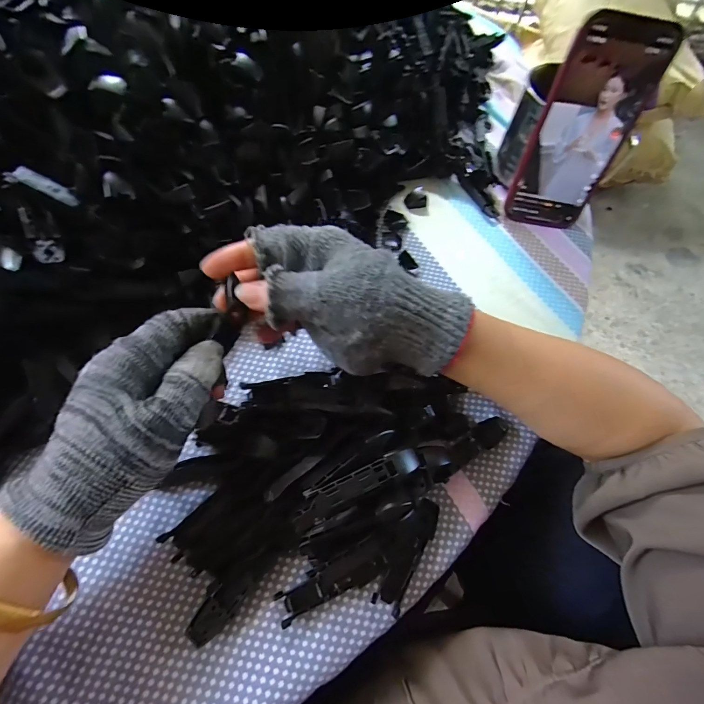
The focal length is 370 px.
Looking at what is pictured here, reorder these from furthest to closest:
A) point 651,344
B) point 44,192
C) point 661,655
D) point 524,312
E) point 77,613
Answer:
point 651,344
point 524,312
point 44,192
point 77,613
point 661,655

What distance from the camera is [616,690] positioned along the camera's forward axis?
0.17m

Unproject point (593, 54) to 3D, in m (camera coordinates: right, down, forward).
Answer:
(0.186, -0.228, 0.277)

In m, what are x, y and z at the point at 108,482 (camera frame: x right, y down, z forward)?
(-0.106, 0.057, 0.166)

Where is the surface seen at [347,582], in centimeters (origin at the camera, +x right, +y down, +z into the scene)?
(-0.2, 14.4, 22.9)

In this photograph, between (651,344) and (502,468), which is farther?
(651,344)

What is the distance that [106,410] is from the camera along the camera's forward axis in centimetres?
16.9

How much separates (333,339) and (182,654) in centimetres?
20.0

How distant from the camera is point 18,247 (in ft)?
0.77

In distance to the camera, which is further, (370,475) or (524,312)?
(524,312)

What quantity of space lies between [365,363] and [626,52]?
0.32 metres

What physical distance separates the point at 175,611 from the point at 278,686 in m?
0.07

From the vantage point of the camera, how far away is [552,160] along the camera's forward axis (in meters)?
0.33

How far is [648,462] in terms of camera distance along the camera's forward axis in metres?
0.23

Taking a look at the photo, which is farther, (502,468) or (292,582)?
(502,468)

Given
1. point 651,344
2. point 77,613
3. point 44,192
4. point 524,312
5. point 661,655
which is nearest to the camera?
point 661,655

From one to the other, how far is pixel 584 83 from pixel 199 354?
1.163 feet

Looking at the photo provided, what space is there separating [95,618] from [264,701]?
10.8 centimetres

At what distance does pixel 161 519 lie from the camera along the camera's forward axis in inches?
9.58

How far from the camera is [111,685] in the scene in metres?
0.21

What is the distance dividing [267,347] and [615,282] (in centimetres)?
158.8

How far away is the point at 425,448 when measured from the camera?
26.1 cm

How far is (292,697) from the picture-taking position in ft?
0.68
